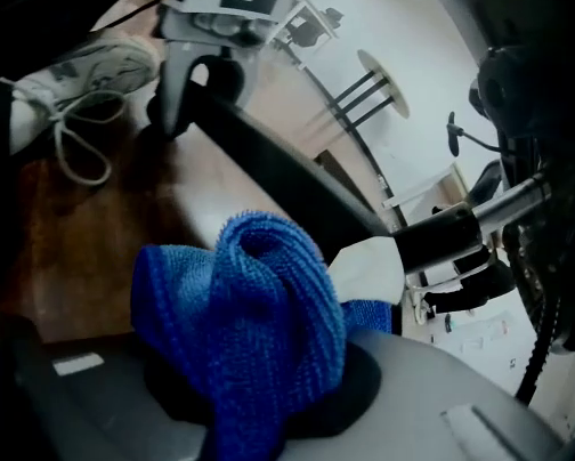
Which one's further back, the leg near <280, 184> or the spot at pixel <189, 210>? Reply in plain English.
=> Of the leg near <280, 184> and the spot at pixel <189, 210>, the more distant from the viewpoint is the spot at pixel <189, 210>.
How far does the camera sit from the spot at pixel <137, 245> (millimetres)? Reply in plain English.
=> The spot at pixel <137, 245> sits 141 millimetres from the camera.
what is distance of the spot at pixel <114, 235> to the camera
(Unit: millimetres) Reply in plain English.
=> The estimated depth of the spot at pixel <114, 235> from the camera is 125 millimetres.
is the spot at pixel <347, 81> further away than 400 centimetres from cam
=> no
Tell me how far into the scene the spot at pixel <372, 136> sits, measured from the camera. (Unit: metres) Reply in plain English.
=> The z-distance from the camera to the spot at pixel <372, 136> is 2.146 metres.
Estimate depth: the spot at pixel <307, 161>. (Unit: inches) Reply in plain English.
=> The z-distance from the camera to the spot at pixel <307, 161> is 6.2 inches.
